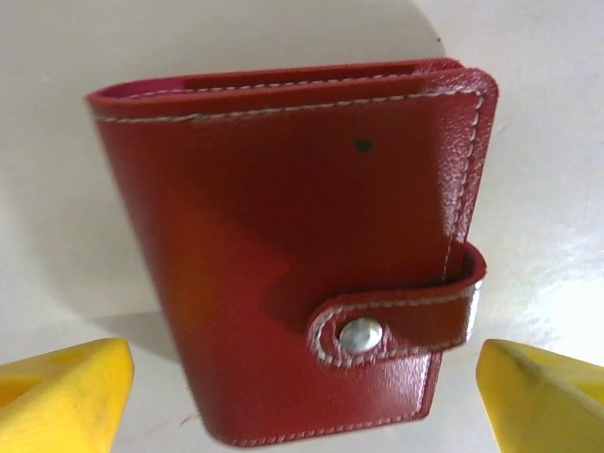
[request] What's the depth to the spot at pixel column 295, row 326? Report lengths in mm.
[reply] Approximately 84 millimetres
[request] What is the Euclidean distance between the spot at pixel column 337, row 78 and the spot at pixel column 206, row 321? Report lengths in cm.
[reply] Approximately 5.8 centimetres
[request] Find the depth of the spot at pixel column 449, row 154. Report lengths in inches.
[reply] Approximately 2.6 inches
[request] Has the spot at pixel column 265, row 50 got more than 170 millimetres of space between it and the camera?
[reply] No
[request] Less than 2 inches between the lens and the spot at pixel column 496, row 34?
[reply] No
